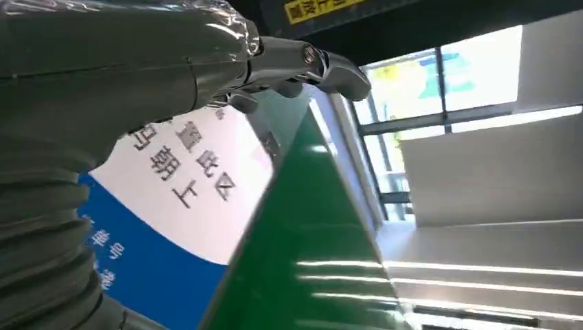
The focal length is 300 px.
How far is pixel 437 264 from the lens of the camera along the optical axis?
5.813 ft

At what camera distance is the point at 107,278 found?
0.229 meters

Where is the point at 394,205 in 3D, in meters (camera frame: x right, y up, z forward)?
(0.731, -0.287, 2.183)

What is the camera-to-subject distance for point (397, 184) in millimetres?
2199

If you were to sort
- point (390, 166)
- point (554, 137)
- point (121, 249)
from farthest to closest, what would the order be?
point (390, 166)
point (554, 137)
point (121, 249)

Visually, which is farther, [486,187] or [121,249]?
[486,187]

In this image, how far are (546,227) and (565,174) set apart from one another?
33.4cm

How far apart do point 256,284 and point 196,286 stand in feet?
0.372

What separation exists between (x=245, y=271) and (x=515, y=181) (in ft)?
6.112

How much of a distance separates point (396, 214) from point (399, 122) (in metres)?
0.683

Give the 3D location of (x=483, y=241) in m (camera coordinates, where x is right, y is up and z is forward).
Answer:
(1.137, -0.457, 1.772)

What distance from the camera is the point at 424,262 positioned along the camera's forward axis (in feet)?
5.924

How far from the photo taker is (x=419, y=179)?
1.867 metres

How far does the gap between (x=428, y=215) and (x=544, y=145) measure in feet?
2.417

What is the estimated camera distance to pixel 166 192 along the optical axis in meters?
0.293

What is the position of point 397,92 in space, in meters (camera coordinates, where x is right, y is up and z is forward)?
(0.671, 0.491, 1.945)

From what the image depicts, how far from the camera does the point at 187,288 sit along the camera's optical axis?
11.64 inches

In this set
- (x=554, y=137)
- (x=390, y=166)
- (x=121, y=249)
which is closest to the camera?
(x=121, y=249)

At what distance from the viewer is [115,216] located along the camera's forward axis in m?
0.244

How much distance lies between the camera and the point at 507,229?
176.9 centimetres

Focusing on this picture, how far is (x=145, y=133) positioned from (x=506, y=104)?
6.748 feet

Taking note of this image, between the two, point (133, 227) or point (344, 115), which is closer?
point (133, 227)

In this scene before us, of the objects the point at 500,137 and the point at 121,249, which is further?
the point at 500,137
